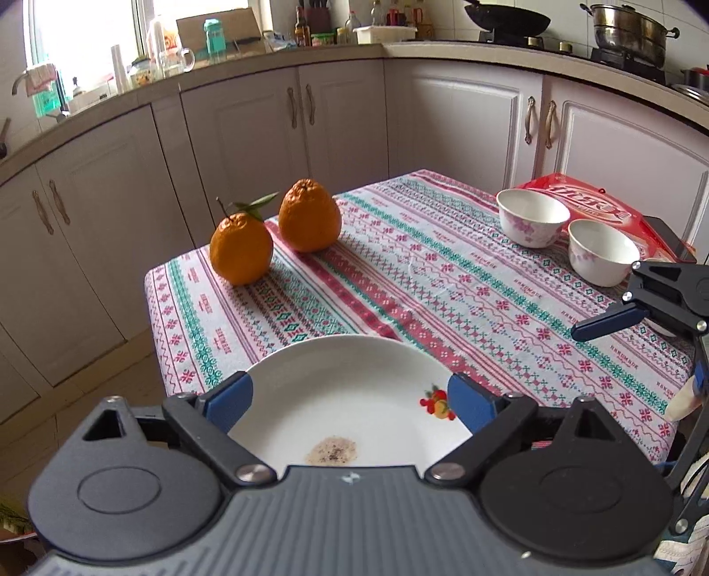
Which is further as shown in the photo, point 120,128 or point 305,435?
point 120,128

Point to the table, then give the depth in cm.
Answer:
(465,284), 36.1 cm

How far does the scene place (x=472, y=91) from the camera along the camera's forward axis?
0.827 metres

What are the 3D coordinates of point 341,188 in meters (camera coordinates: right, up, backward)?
(-0.035, 0.423, -1.235)

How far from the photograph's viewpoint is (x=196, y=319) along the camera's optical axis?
1.118 ft

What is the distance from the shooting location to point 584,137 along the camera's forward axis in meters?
0.634

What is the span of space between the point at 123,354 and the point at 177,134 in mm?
759

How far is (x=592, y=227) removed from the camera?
1.196 feet

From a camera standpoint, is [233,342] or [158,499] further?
[233,342]

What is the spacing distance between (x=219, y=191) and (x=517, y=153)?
3.014ft

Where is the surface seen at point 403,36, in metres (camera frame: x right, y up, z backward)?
(0.208, 1.034, -0.994)

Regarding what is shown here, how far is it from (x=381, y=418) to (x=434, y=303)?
0.504 ft

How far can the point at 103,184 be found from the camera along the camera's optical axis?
26.82 inches

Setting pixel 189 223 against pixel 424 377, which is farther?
pixel 189 223

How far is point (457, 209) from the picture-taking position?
0.503 m

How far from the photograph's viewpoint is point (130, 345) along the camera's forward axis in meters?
0.963

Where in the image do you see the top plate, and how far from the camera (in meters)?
(346, 399), 0.242 meters

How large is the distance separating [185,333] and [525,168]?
0.957 meters

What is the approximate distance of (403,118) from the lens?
1116 millimetres

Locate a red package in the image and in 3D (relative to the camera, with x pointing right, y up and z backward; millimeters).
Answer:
(590,204), at (501, 196, -539)
